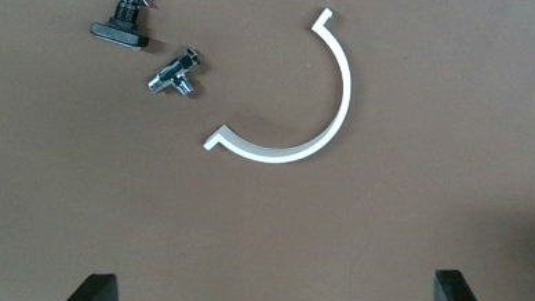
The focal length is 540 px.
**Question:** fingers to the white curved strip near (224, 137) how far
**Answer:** About 404mm.

